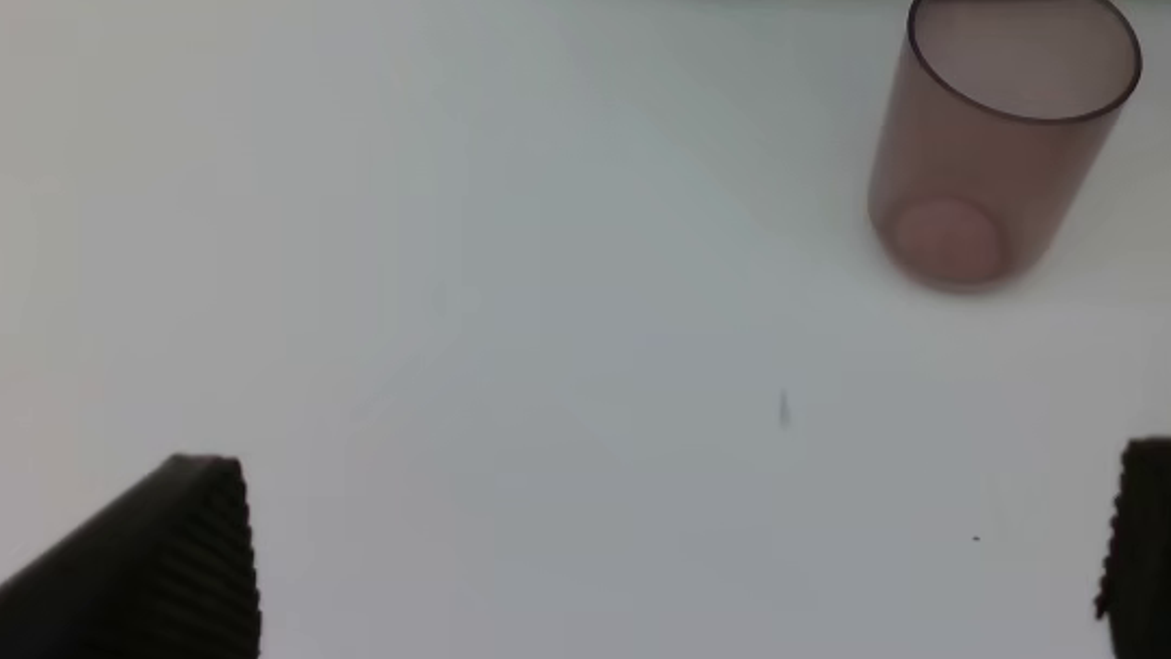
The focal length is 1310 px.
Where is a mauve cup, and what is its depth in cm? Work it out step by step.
Pixel: (1020, 63)
Endpoints: (896, 75), (1082, 177)
Size in the image = √((1082 - 896)² + (177 - 75)²) = 212 px
Physical size ≈ 6.4 cm
Depth = focal length · physical size / size in the image = 1310 · 6.4 / 212 = 39.5 cm
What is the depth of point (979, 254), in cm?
42.5
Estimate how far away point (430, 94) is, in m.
0.492
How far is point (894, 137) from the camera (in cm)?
41.7
